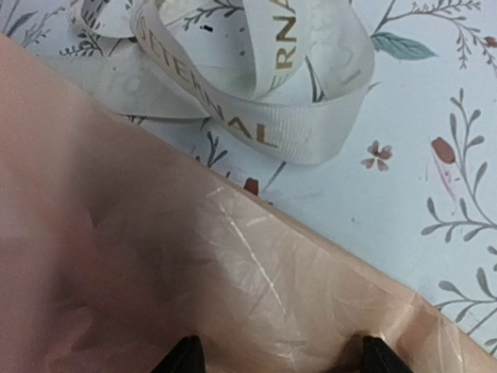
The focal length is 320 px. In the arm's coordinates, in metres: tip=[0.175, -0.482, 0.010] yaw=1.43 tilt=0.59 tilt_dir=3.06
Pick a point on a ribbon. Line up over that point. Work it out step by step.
Ribbon: at (318, 13)
Where the gripper would land: (282, 353)
Error right in the image ≈ 0.015 m
Error up in the image ≈ 0.124 m
Image right, in the arm's axes = (cos(yaw), sin(yaw)) = (cos(1.43), sin(1.43)) = (0.140, 0.990)
Image up, in the arm's axes = (-sin(yaw), cos(yaw)) = (-0.990, 0.140)
Move = error right × image right + error up × image up = 0.015 × (0.140, 0.990) + 0.124 × (-0.990, 0.140) = (-0.121, 0.032) m
New position = tip + move = (0.175, -0.482) + (-0.121, 0.032) = (0.054, -0.450) m
Distance to move = √((-0.121)² + 0.032²) = 0.125 m
Lined up already (within 0.02 m)? 0.125 ≥ 0.02, so no
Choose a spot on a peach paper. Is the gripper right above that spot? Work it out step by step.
Peach paper: at (121, 249)
Where the gripper would land: (282, 353)
Error right in the image ≈ -0.045 m
Error up in the image ≈ 0.033 m
Image right, in the arm's axes = (cos(yaw), sin(yaw)) = (cos(1.43), sin(1.43)) = (0.140, 0.990)
Image up, in the arm's axes = (-sin(yaw), cos(yaw)) = (-0.990, 0.140)
Move = error right × image right + error up × image up = -0.045 × (0.140, 0.990) + 0.033 × (-0.990, 0.140) = (-0.039, -0.040) m
New position = tip + move = (0.175, -0.482) + (-0.039, -0.040) = (0.136, -0.522) m
Distance to move = √((-0.039)² + (-0.040)²) = 0.056 m
Lined up (within 0.02 m)? 0.056 ≥ 0.02, so no
